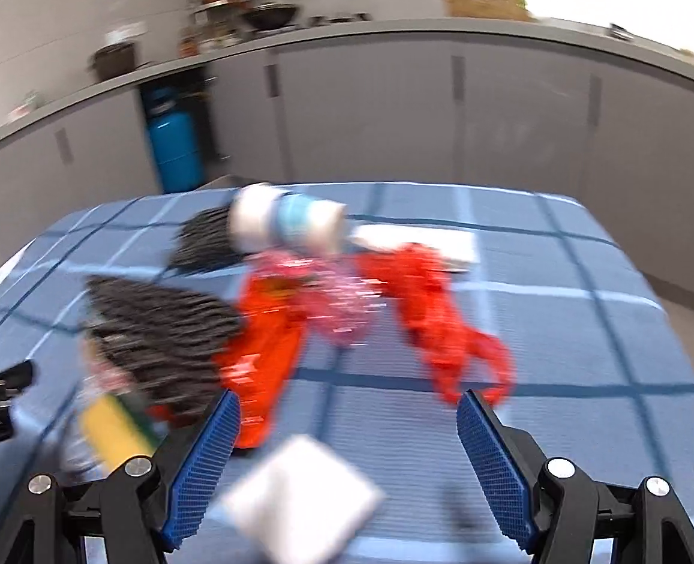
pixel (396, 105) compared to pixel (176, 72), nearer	pixel (396, 105)
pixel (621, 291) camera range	0.28 m
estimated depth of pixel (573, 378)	0.21 m
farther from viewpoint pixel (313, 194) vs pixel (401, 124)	pixel (401, 124)
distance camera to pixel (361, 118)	1.32 m
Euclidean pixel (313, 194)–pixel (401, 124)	0.92 m
